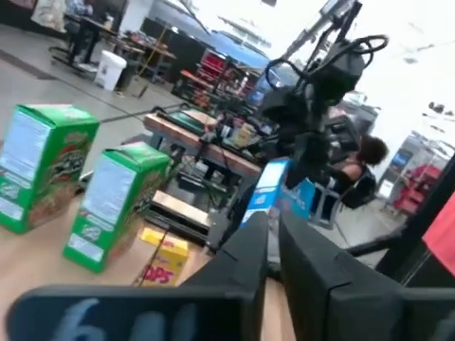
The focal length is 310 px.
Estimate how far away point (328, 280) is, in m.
0.061
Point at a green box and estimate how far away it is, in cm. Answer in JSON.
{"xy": [134, 166], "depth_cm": 27.5}
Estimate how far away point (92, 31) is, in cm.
484.4
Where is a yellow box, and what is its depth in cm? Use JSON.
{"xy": [161, 276], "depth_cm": 45.3}
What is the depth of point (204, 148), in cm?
171.2
